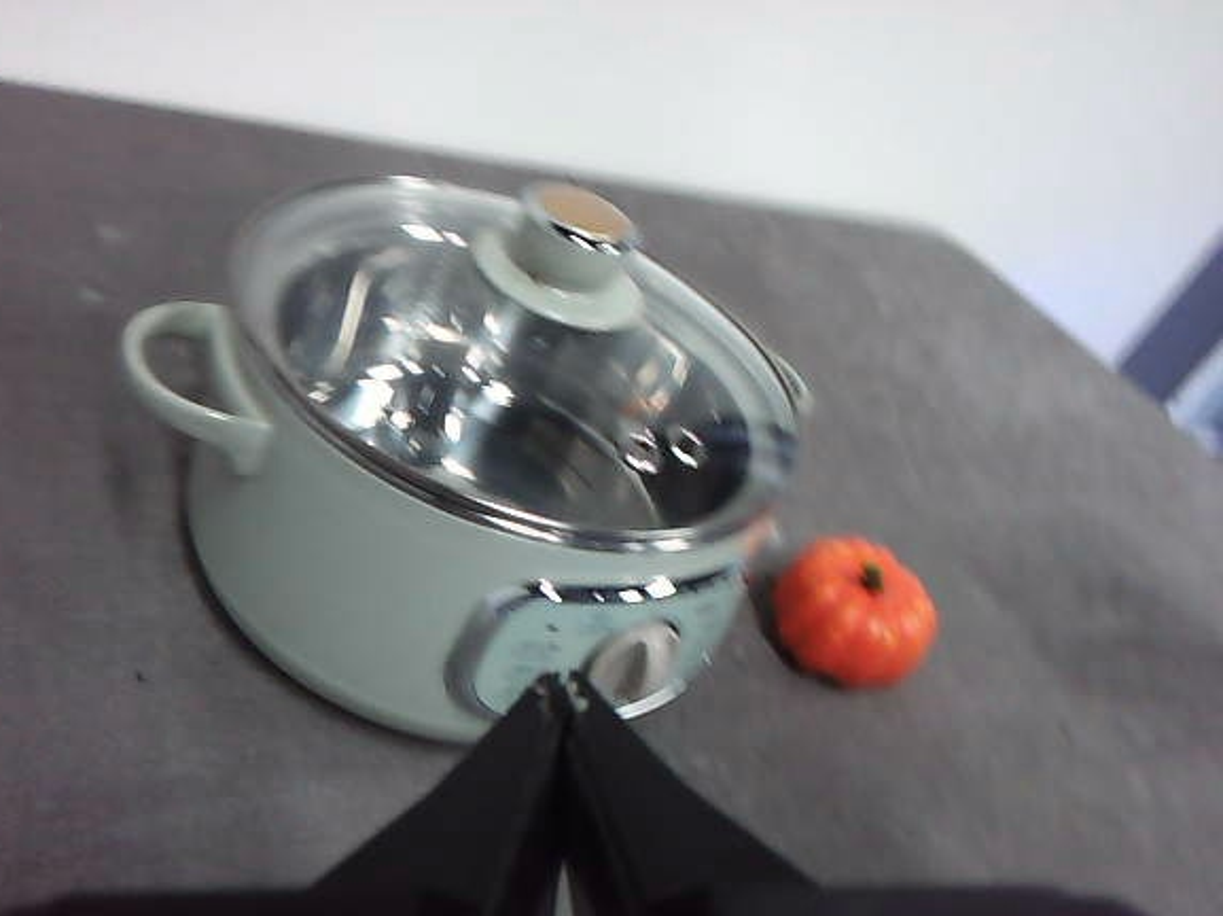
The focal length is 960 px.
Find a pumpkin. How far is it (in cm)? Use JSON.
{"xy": [857, 624], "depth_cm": 48.5}
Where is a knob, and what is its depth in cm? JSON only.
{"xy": [632, 666], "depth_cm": 35.1}
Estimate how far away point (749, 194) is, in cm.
107.0
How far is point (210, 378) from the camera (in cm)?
35.0
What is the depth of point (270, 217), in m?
0.386
